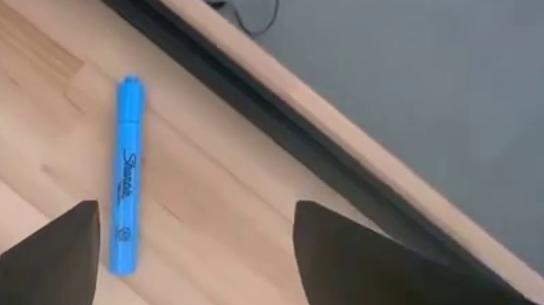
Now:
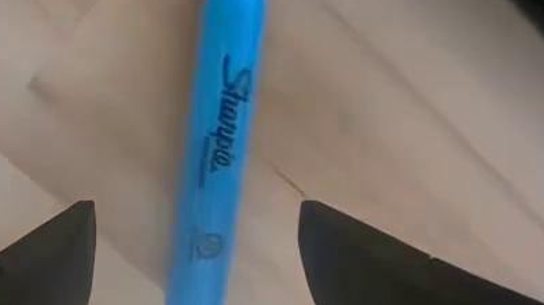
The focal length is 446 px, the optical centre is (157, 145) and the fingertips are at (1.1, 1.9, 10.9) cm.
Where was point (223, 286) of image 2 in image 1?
[134, 256]
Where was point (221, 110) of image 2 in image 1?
[124, 172]
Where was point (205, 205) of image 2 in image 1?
[120, 214]
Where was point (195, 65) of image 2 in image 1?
[113, 154]
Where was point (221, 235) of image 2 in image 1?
[129, 228]
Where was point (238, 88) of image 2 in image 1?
[130, 162]
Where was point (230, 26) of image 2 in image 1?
[126, 137]
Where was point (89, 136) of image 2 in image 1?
[68, 190]
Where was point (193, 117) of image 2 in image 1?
[113, 177]
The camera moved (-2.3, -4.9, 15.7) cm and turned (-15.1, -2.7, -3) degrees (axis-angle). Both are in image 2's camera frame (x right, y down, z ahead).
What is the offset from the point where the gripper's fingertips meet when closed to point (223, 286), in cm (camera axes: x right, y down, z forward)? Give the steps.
Same point in image 1: (134, 256)
Lens distortion: small
Without the rotation = (134, 256) rotated by (15.1, 2.7, 3) degrees = (153, 135)
Disparity in y = 135 − 286 = -151 px
Pixels from centre = 135 − 145 = -10 px
Depth = (focal length × move down − pixels from centre × move ahead) / disparity = (446 × (-4.9) − (-10) × 15.7) / (-151) = (-2185.4 − (-157)) / (-151) = -2028.4 / (-151) = 13.4 cm
Right of the camera = (x − centre x) × depth / focal length = (223 − 157) × 13.4 / 446 = 2.0 cm
Down from the camera = (y − centre y) × depth / focal length = (286 − 145) × 13.4 / 446 = 4.2 cm
From the fingertips = (right, down, depth) − fingertips = (2.0, 4.2, 13.4) − (1.1, 1.9, 10.9) = (0.9, 2.3, 2.5) cm
Between the fingers? no
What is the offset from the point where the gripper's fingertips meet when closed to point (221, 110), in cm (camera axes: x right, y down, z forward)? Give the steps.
Same point in image 1: (124, 172)
Lens distortion: small
Without the rotation = (124, 172) rotated by (15.1, 2.7, 3) degrees = (146, 52)
Disparity in x = 146 − 221 = -75 px
Pixels from centre = 146 − 157 = -11 px
Depth = (focal length × move right − pixels from centre × move ahead) / disparity = (446 × (-2.3) − (-11) × 15.7) / (-75) = (-1025.8 − (-172.7)) / (-75) = -853.1 / (-75) = 11.4 cm
Right of the camera = (x − centre x) × depth / focal length = (221 − 157) × 11.4 / 446 = 1.6 cm
Down from the camera = (y − centre y) × depth / focal length = (110 − 145) × 11.4 / 446 = -0.9 cm
From the fingertips = (right, down, depth) − fingertips = (1.6, -0.9, 11.4) − (1.1, 1.9, 10.9) = (0.5, -2.8, 0.5) cm
Between the fingers? no
